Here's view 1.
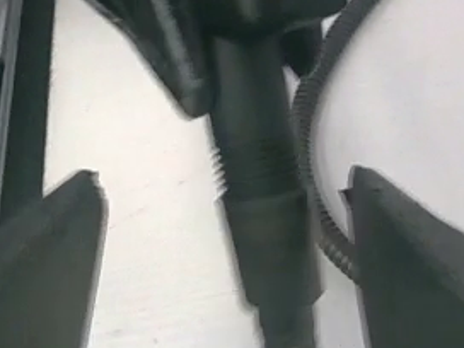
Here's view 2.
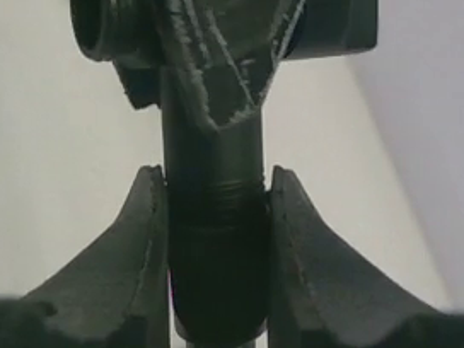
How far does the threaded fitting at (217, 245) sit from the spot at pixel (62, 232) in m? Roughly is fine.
0.29
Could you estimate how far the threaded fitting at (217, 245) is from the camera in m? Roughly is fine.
0.13
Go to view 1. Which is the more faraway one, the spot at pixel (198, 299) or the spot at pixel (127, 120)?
spot at pixel (127, 120)
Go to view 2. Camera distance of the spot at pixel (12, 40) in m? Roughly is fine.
0.42
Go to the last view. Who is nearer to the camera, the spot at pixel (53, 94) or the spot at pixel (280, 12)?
spot at pixel (280, 12)
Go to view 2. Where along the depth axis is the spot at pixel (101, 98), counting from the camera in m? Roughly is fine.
0.46
